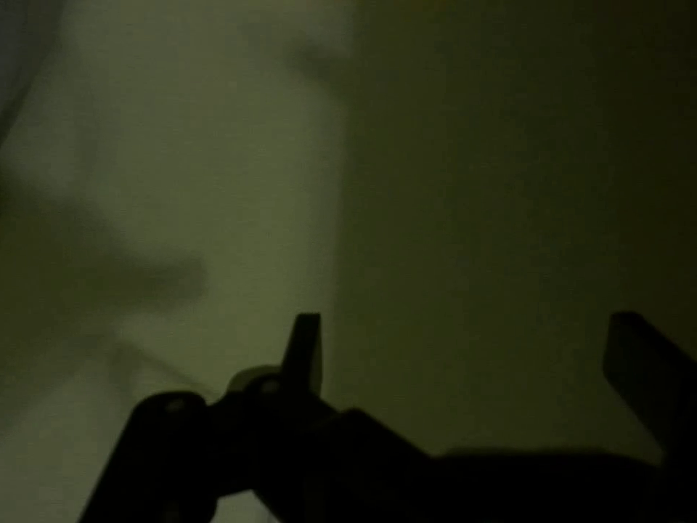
**The surface at (x=59, y=489) from the surface at (x=271, y=213), distance? In centimeters, please. Leave out the unit.**
33.3

**Estimate depth: the surface at (x=156, y=326). In centimeters, please. Leave out the unit.**
55.9

**Find the depth of the surface at (x=342, y=293). In centimeters, please. Leave out the unit.**
59.5

**Which is further off, the surface at (x=59, y=489) or the surface at (x=412, y=209)?**
surface at (x=412, y=209)

**How far off is the surface at (x=271, y=213) from whoever took this picture? In centimeters, please. Leave out the unit.**
59.4

**What's the z-distance of the surface at (x=51, y=301) from the camera? In centimeters, please. Leave out the unit.**
54.8

